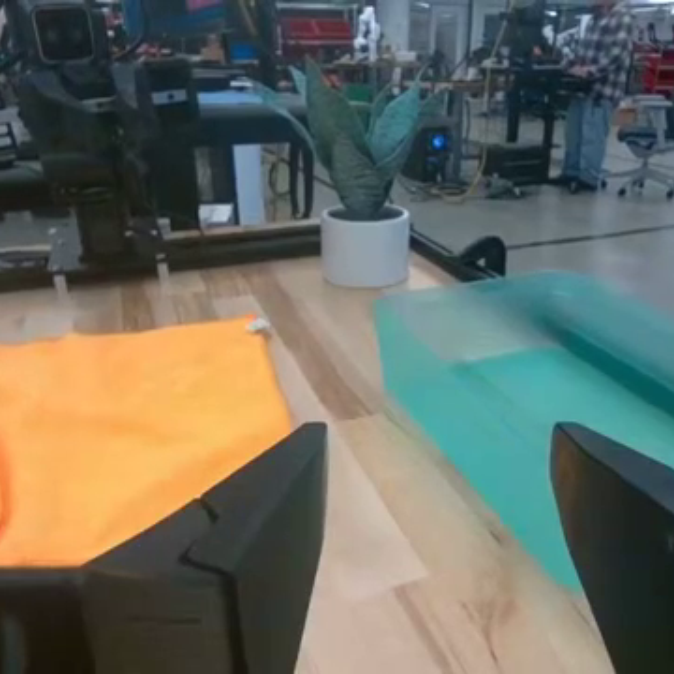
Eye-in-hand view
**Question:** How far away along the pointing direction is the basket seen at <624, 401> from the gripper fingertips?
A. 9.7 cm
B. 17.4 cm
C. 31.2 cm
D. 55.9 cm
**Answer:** C.

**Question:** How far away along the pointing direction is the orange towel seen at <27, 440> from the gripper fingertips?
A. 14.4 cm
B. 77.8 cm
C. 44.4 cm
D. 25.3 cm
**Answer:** D.

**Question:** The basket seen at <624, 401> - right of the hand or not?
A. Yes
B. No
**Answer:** A.

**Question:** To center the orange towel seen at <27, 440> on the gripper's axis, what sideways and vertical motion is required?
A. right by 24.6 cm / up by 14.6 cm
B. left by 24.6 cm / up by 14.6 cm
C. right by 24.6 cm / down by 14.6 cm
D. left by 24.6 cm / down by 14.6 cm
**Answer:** D.

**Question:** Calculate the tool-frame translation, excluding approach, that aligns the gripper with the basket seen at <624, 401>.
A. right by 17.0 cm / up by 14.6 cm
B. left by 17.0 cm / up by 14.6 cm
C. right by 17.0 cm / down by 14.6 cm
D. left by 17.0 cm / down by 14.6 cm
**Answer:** C.

